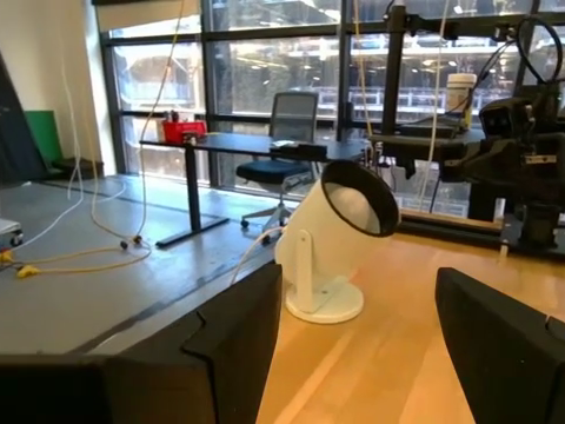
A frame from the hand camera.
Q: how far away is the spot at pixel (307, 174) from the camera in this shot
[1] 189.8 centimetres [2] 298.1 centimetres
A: [2]
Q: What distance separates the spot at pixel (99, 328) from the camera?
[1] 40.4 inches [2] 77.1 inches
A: [2]
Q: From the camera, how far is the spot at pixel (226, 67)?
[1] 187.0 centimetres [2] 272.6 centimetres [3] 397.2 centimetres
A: [3]
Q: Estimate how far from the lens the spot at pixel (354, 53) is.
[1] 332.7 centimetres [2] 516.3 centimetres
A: [1]
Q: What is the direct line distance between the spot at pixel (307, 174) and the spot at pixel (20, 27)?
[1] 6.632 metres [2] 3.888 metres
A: [2]
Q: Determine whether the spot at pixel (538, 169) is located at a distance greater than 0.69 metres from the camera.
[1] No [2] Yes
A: [1]
